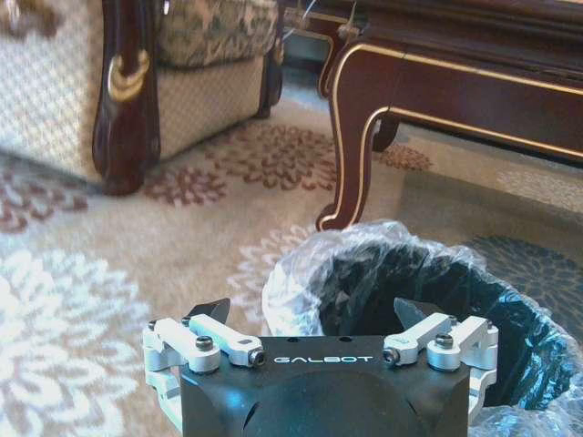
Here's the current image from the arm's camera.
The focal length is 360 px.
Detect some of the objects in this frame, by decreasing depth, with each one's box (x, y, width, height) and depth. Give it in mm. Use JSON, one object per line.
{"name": "upholstered wooden armchair", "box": [0, 0, 281, 194], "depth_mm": 700}
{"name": "dark wooden table", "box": [316, 0, 267, 229], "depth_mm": 575}

